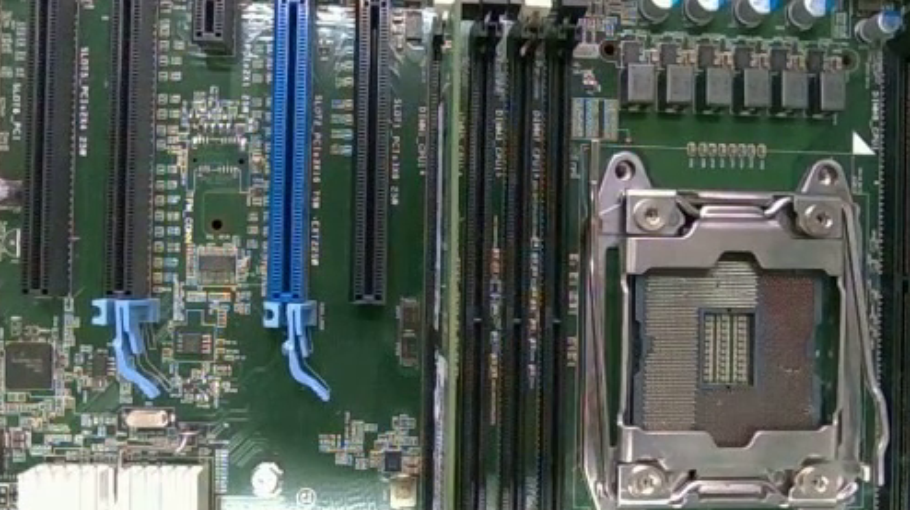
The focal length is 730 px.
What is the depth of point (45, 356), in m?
0.187
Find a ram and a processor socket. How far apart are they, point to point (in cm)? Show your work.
Ram: pixel (443, 297), depth ≈ 18.9 cm
Processor socket: pixel (734, 341), depth ≈ 19.4 cm
Difference in the image plane ≈ 7.9 cm
Depth difference = 19.4 - 18.9 = 0.5 cm
Distance = sqrt(difference in the image plane^2 + depth difference^2) = sqrt(7.9^2 + 0.5^2) = 7.9 cm
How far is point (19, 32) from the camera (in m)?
0.188
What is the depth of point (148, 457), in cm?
18.9
